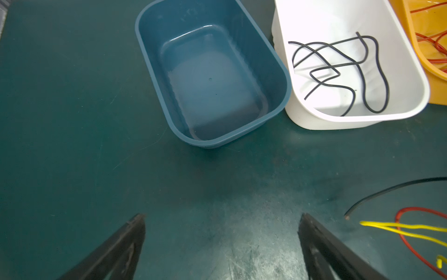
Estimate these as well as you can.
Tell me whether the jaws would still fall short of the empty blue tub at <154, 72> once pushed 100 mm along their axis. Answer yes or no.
Yes.
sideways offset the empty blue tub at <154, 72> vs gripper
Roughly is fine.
It comes to 9 cm left.
